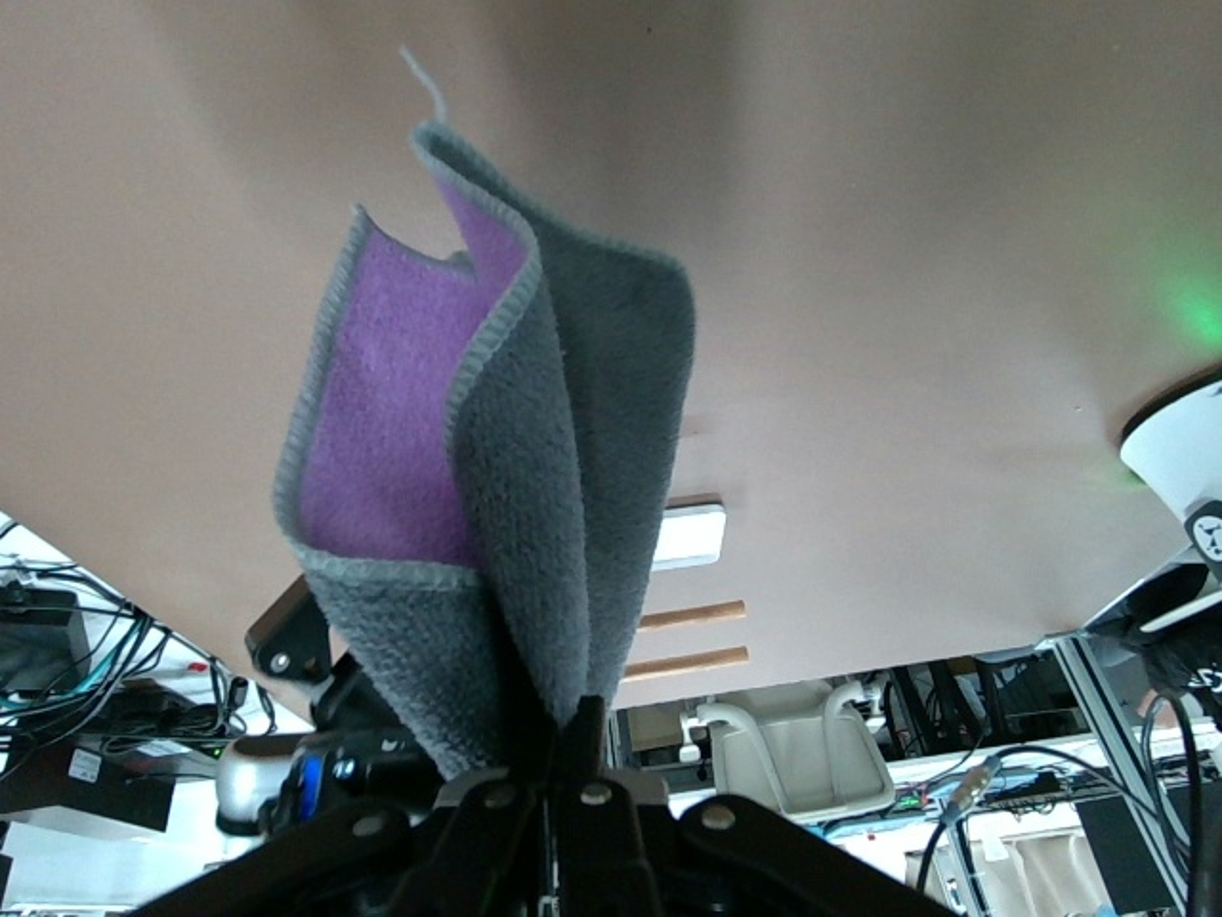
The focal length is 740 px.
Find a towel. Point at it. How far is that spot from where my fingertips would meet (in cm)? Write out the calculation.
Where the fingertips would meet: at (566, 730), depth ≈ 16.4 cm
Towel: at (472, 476), depth ≈ 14.3 cm
Forward = object depth - fingertip depth = 14.3 - 16.4 = -2.1 cm
Right of the fingertips ≈ -1.7 cm
Down from the fingertips ≈ -5.7 cm
Straight-line distance = sqrt(forward^2 + right^2 + down^2) = sqrt((-2.1)^2 + (-1.7)^2 + (-5.7)^2) = 6.3 cm
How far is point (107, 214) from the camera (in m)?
0.374
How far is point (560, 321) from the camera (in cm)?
18.7
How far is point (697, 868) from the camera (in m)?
0.105
